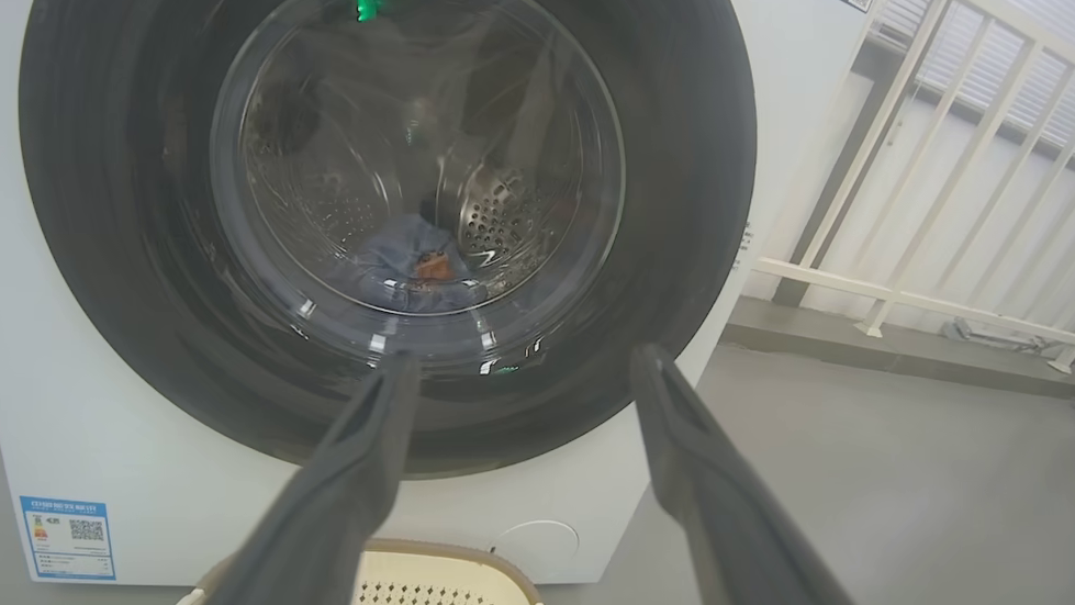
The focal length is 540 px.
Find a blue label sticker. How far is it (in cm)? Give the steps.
Pixel: (68, 523)
Endpoints: (27, 537), (109, 540)
Size in pixels = sqrt((109 - 27)^2 + (540 - 537)^2) = 82 px
Physical size ≈ 6.3 cm
Depth = focal length * physical size / size in pixels = 540 * 6.3 / 82 = 41.5 cm
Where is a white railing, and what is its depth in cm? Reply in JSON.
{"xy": [1073, 270], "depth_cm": 125.8}
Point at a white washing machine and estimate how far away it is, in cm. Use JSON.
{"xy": [463, 48], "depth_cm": 36.0}
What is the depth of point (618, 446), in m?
0.51
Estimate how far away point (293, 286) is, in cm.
39.7
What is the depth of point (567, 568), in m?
0.57
